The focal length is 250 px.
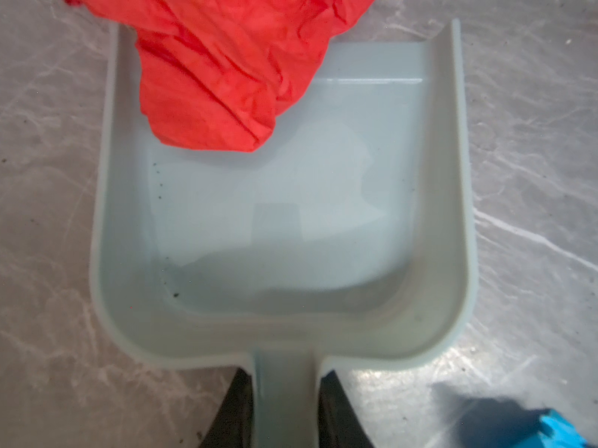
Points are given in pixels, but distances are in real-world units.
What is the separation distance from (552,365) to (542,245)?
0.045 metres

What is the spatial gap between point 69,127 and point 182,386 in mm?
110

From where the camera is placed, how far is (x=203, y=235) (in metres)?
0.099

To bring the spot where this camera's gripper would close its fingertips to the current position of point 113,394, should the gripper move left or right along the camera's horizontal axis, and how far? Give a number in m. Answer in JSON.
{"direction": "left", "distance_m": 0.068}

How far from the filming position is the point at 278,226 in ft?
0.330

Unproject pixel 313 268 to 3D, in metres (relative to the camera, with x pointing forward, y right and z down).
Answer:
(0.101, 0.005, 0.017)

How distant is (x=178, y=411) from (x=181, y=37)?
0.410 ft

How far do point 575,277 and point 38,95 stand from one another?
234 mm

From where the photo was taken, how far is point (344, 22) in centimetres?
8.4

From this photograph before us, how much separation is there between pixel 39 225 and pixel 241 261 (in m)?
0.085

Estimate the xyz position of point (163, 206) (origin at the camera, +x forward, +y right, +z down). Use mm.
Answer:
(98, -55, -7)

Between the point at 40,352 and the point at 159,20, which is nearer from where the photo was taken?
the point at 159,20

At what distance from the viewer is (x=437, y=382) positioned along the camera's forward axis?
10.5cm

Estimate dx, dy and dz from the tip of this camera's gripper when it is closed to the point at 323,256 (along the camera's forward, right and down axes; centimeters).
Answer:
(0.6, 1.5, -3.7)

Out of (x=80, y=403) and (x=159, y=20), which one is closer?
(x=159, y=20)

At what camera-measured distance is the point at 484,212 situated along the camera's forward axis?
108mm

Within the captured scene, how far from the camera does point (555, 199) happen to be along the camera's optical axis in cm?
11.0

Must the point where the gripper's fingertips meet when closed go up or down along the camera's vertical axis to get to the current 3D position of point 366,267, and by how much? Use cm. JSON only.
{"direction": "up", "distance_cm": 3.3}

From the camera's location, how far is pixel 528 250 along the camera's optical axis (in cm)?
10.9

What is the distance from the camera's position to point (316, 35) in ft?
0.271

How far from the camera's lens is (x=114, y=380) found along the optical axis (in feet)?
0.318

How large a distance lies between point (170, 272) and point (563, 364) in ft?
0.530

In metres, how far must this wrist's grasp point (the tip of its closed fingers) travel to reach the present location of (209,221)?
0.059

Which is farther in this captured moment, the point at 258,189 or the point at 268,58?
the point at 258,189

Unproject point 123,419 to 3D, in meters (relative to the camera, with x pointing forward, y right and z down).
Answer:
(0.097, -0.069, 0.072)
